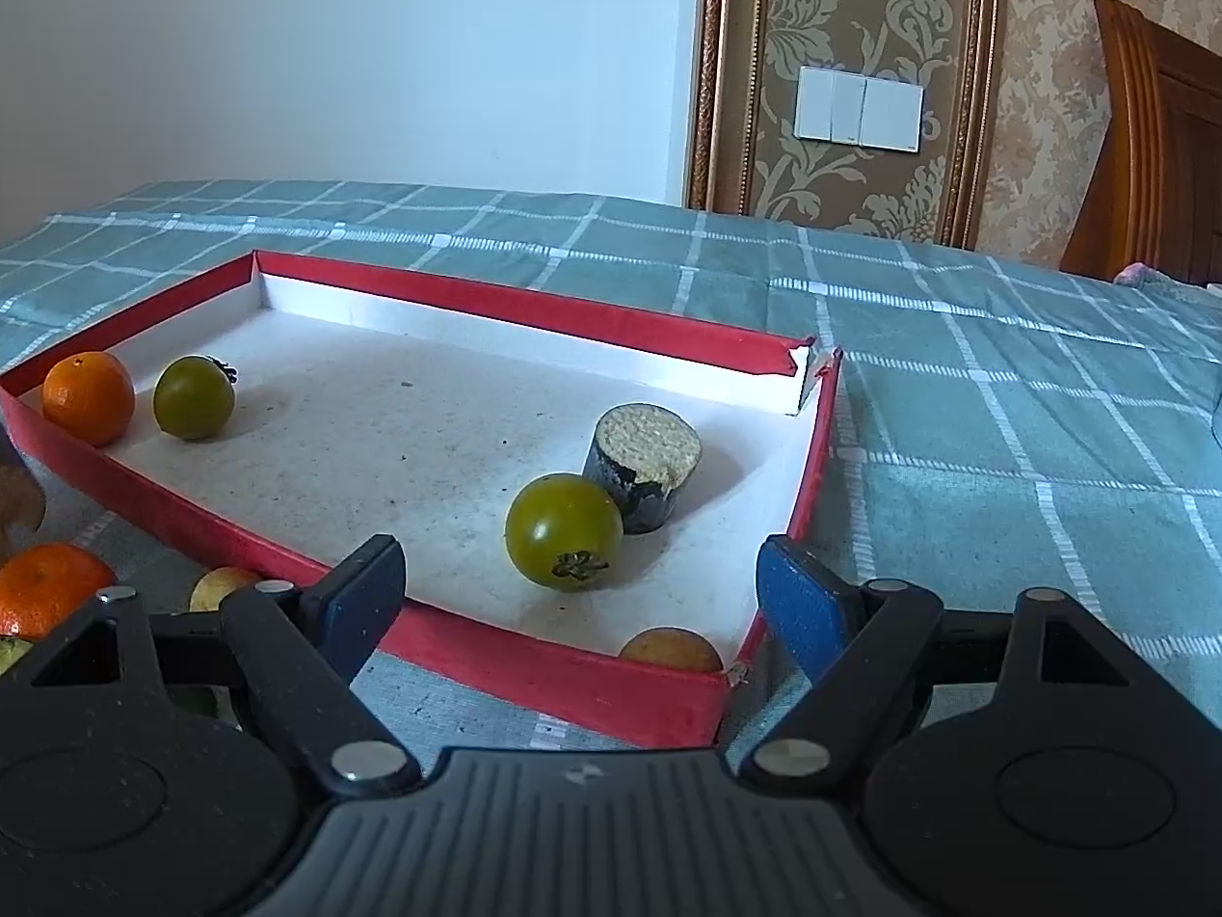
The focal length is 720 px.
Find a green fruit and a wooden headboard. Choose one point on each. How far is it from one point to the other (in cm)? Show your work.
Green fruit: pixel (565, 523), depth ≈ 19.8 cm
Wooden headboard: pixel (1191, 222), depth ≈ 79.2 cm
Difference in the image plane ≈ 97.9 cm
Depth difference = 79.2 − 19.8 = 59.4 cm
Total distance = √(difference in the image plane² + depth difference²) = √(97.9² + 59.4²) = 114.5 cm
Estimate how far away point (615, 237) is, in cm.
53.6
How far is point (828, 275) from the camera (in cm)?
49.0
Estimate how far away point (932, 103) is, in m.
0.79
